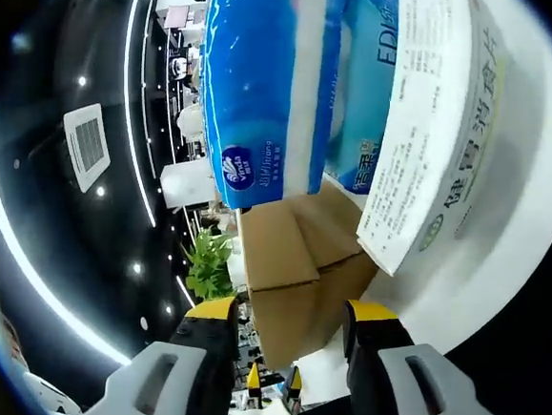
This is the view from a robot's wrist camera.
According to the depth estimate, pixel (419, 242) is 0.06 meters from the camera.
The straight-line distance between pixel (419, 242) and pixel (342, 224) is 0.09 meters.
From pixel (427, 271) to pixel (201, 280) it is 0.84 meters.
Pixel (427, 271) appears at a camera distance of 0.10 meters.
